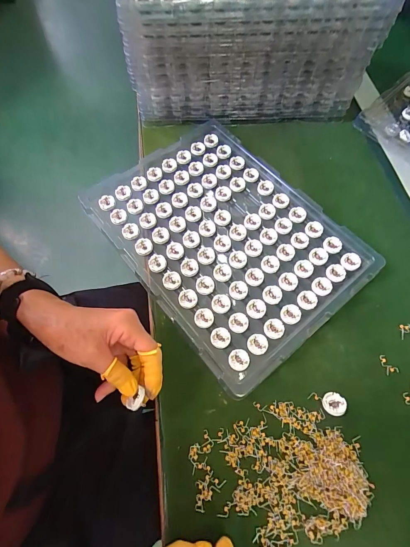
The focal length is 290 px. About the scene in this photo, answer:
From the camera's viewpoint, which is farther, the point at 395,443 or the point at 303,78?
the point at 303,78

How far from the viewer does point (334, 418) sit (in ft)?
0.995

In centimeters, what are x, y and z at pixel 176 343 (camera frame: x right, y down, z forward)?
(-3.4, 8.4, 34.1)

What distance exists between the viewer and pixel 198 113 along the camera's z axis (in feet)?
1.555

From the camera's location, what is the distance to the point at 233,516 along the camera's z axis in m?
0.270

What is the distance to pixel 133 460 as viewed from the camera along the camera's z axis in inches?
15.02

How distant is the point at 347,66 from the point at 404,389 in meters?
0.443

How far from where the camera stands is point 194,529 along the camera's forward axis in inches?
10.45

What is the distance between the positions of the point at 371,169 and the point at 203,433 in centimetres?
44.5

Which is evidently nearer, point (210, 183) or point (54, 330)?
point (54, 330)

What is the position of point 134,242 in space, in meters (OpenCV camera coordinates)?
(-0.095, -0.041, 0.387)

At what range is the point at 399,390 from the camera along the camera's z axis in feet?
1.035

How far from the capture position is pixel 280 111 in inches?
18.69

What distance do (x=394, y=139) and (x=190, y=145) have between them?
0.335 meters

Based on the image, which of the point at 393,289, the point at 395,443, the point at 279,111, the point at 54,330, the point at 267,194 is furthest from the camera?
the point at 279,111

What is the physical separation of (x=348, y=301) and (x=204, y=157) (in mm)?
296

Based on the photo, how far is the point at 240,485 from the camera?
0.918 feet

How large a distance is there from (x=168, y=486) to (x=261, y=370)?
0.481ft

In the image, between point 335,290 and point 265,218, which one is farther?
point 265,218

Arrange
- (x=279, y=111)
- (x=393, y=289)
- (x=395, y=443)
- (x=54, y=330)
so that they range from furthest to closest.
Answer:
(x=279, y=111) → (x=393, y=289) → (x=395, y=443) → (x=54, y=330)

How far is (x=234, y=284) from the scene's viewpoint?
14.15 inches

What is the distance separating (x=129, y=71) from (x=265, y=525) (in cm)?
57.4

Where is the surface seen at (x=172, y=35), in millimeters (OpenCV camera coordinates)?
(-42, -305, 366)
